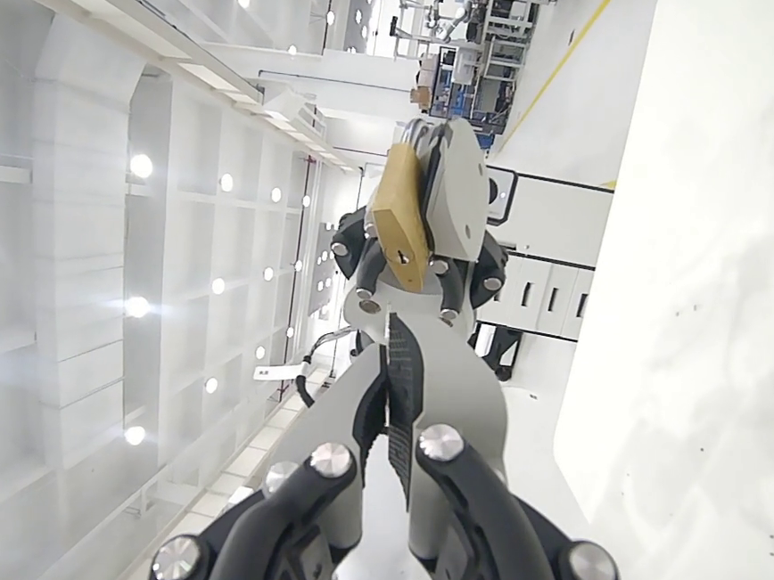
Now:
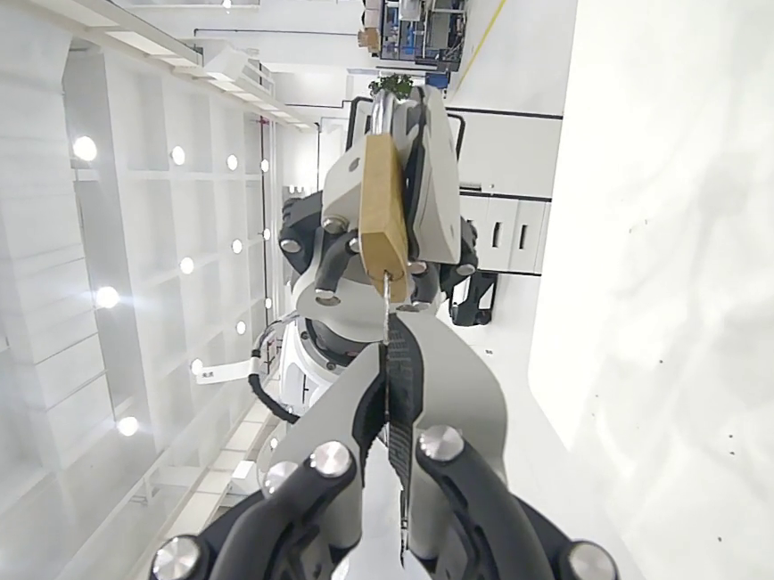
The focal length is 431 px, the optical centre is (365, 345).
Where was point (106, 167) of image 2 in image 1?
[158, 184]
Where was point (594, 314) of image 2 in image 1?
[627, 381]
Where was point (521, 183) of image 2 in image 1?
[559, 248]
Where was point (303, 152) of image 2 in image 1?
[344, 193]
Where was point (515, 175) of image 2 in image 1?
[554, 239]
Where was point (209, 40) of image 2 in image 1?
[272, 82]
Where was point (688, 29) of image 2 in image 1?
[745, 119]
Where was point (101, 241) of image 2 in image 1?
[141, 253]
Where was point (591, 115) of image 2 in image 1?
[639, 189]
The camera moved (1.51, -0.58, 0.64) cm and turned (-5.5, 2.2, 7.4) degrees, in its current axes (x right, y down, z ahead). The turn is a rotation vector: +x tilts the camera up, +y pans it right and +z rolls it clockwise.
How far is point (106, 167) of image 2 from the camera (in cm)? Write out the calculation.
In image 1: (158, 184)
Lens distortion: too large to triangulate
Estimated depth ≈ 368.6 cm
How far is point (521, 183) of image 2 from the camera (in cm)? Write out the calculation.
In image 1: (559, 248)
Lens distortion: small
Without the rotation = (559, 248) rotated by (5.5, -2.2, -7.4) degrees = (528, 182)
Parallax in x = 528 − 521 = 7 px, too small to triangulate
Estimated depth ≈ 190.1 cm
